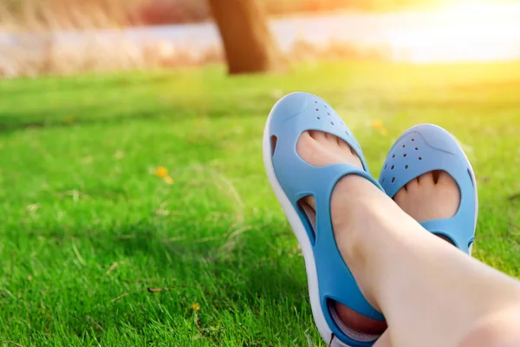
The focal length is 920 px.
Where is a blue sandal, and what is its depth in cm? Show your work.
Position in the image: (431, 159)
Opposite edges: (406, 131), (471, 252)
Size in pixels = sqrt((471 - 406)**2 + (252 - 131)**2) = 137 px
Actual size ~ 14.0 cm
Depth = focal length * actual size / size in pixels = 920 * 14.0 / 137 = 94.0 cm
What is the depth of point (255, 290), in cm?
87.1
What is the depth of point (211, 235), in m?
1.041
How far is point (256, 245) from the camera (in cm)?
98.6
